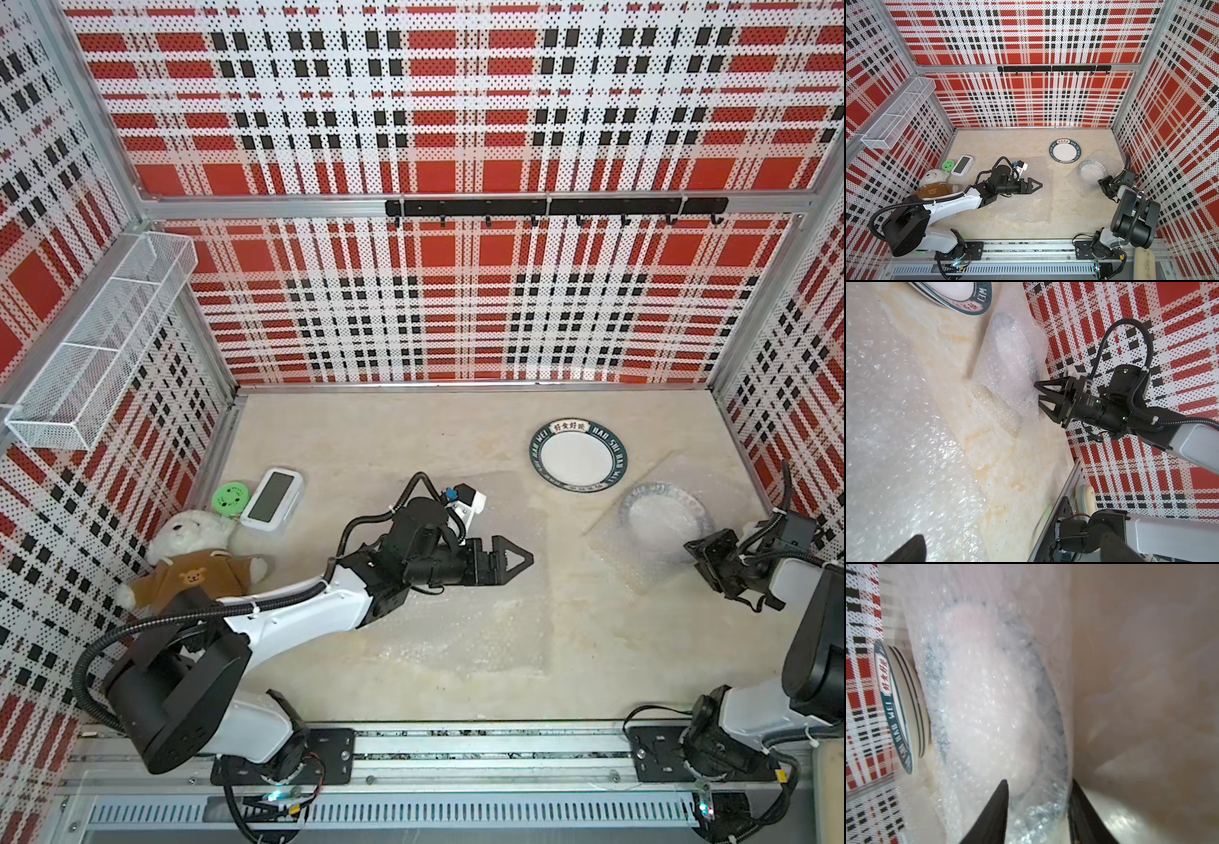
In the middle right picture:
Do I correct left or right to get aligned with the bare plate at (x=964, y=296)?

Left.

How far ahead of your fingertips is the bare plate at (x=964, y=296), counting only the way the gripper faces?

29.9 cm.

